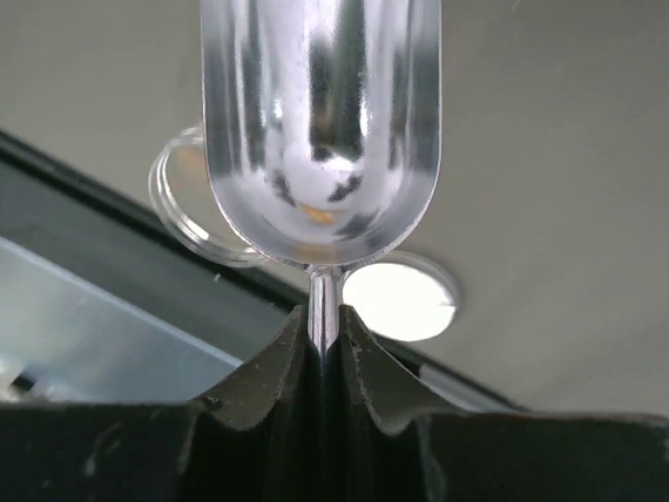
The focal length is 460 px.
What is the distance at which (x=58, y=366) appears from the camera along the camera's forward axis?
0.667 metres

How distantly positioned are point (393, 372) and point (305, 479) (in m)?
0.028

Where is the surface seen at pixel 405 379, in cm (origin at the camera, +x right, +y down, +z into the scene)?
(1.3, 2.4, 8.7)

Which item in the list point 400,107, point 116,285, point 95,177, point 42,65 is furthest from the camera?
point 116,285

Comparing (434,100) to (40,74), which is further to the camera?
(40,74)

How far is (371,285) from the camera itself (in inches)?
13.20

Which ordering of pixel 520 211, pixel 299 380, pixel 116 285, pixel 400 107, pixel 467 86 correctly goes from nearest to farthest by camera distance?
1. pixel 299 380
2. pixel 400 107
3. pixel 467 86
4. pixel 520 211
5. pixel 116 285

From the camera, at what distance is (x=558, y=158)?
0.238 meters

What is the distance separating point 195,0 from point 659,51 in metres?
0.222

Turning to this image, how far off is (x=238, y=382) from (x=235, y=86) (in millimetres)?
68

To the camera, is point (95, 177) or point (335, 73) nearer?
point (335, 73)

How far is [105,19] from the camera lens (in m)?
0.265

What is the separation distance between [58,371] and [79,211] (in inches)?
15.72

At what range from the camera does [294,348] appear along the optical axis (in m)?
0.103

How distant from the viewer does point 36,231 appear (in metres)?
0.439

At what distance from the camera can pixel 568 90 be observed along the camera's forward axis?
0.213 m

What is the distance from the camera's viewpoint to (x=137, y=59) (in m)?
0.276

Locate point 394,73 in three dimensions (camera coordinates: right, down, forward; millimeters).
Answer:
(14, -42, 107)

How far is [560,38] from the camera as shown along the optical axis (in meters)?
0.199

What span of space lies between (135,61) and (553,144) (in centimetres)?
24.5

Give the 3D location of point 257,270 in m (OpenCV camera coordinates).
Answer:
(-0.064, 0.016, 0.386)

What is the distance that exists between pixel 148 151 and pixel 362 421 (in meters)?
0.308

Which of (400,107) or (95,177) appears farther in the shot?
(95,177)
